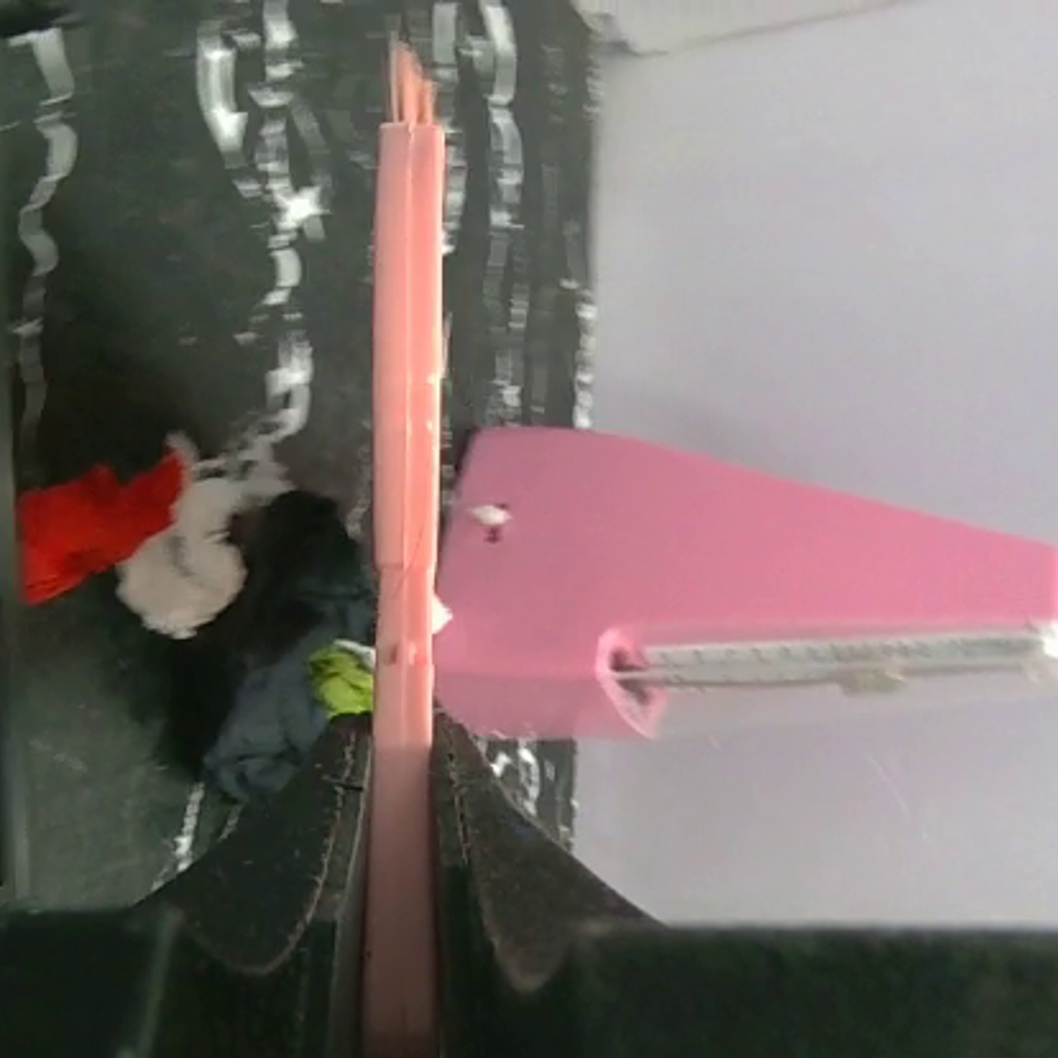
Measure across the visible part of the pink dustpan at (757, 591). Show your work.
Actual size ≈ 9.0 cm
Opposite edges: (752, 722), (762, 475)
Size in the image = √((762 - 752)² + (722 - 475)²) = 247 px
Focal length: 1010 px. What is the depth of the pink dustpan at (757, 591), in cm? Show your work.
Depth = focal length × actual size / size in the image = 1010 × 9.0 / 247 = 36.8 cm
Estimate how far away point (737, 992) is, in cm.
3.2
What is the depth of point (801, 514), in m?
0.327
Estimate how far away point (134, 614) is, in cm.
23.2
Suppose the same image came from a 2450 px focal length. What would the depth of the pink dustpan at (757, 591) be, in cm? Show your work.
Depth = focal length × actual size / size in the image = 2450 × 9.0 / 247 = 89.3 cm
